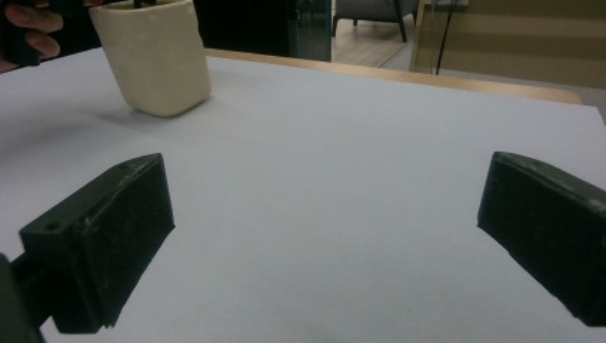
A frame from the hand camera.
> Which one is more distant from the lens: point (297, 225) or the cup @ (153, 57)?
cup @ (153, 57)
> what is distance of point (472, 109) to the camera
Use inches. No need to be exact. Just the number.
13
> What distance separates point (353, 205) from the camera (inches)? No need to be exact. Just the number.
8
